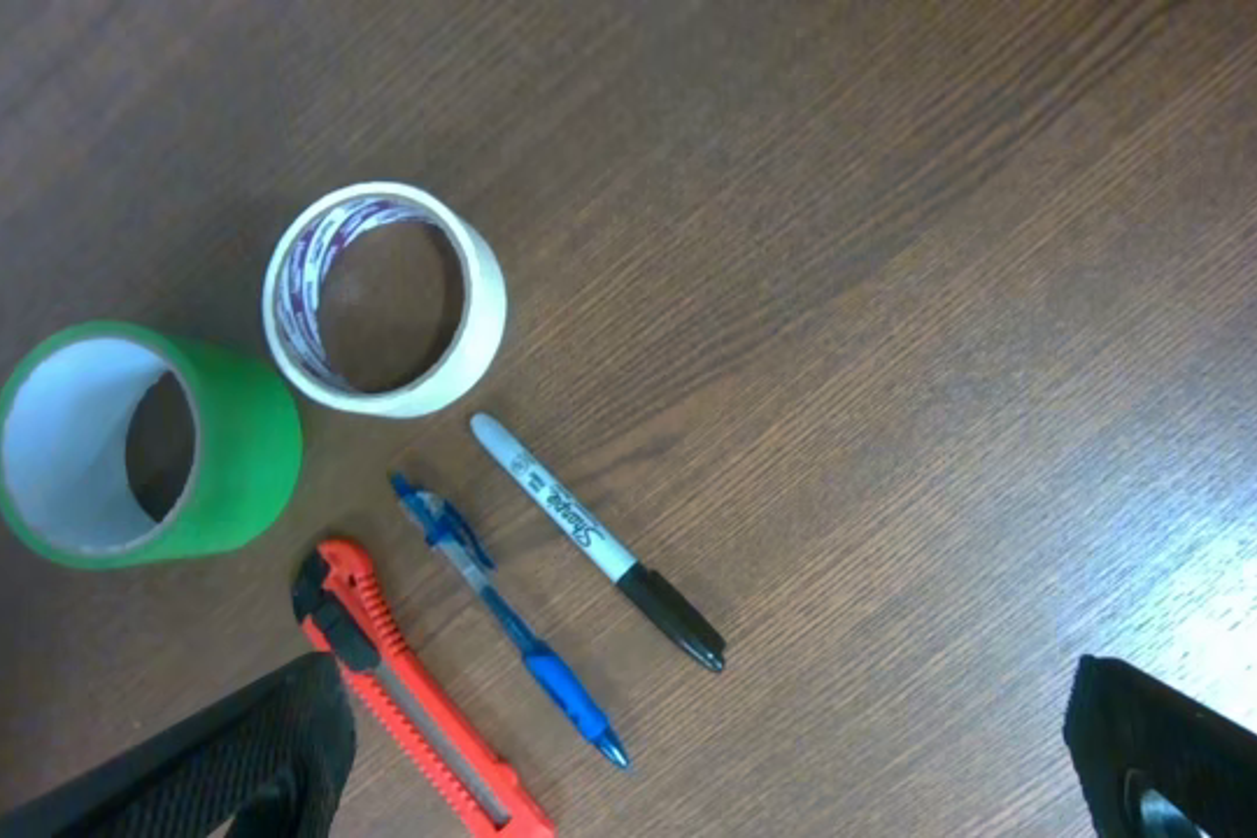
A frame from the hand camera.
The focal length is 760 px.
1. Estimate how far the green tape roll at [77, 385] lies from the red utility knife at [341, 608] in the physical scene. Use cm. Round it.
13 cm
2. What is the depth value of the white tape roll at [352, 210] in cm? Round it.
It's roughly 30 cm from the lens.
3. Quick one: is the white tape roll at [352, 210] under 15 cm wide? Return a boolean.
True
